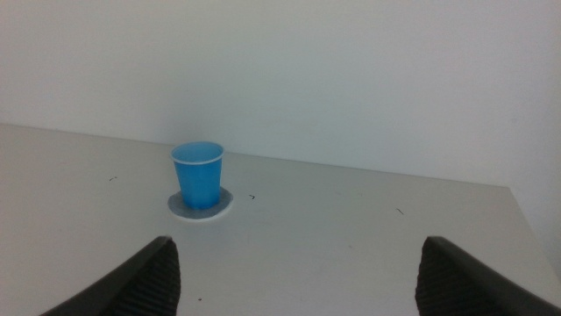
Prompt: Set the gripper width for the cup: how wide is it?
Response: ~5.4cm

Prompt: How long do you think the cup is?
Response: ~9.2cm

